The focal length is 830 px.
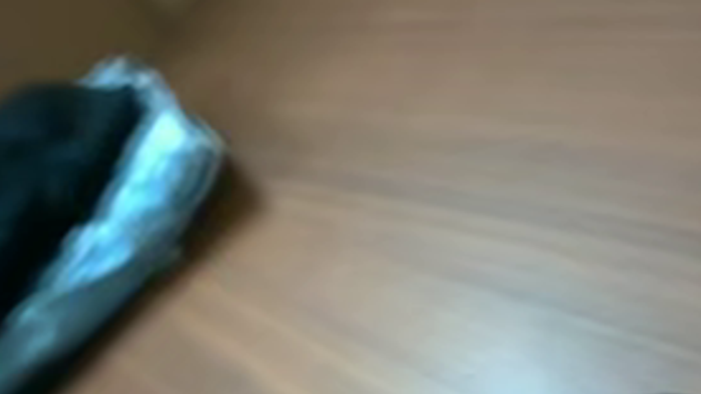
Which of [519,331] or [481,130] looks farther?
[481,130]

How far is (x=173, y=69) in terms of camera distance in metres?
0.813

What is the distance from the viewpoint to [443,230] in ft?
1.478

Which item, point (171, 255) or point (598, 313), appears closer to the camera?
point (598, 313)

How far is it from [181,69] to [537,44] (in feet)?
1.309

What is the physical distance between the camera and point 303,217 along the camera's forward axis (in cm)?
53.2

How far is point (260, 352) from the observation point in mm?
469

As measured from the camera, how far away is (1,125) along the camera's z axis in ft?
2.095

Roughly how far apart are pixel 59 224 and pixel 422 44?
280mm

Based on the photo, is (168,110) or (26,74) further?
(26,74)

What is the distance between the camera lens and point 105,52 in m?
0.902

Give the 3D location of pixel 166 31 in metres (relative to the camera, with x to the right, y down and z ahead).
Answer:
(-0.192, -0.172, 0.890)

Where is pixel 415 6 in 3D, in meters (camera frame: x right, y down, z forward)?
(0.050, -0.142, 0.629)

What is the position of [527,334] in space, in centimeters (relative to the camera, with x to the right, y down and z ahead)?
(8.2, 6.3, 37.4)

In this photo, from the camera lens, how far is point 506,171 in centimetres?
45.4

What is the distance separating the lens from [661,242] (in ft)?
1.198

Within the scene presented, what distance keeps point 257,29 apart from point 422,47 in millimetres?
225

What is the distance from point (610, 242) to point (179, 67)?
53.0cm

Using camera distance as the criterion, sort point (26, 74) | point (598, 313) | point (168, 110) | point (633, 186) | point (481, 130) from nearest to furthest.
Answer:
point (598, 313) → point (633, 186) → point (481, 130) → point (168, 110) → point (26, 74)

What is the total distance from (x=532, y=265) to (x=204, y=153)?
246 mm

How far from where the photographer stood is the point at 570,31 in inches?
19.83

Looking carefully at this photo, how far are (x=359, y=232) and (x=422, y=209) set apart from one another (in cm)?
4.3

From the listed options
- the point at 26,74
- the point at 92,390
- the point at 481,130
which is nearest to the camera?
the point at 481,130
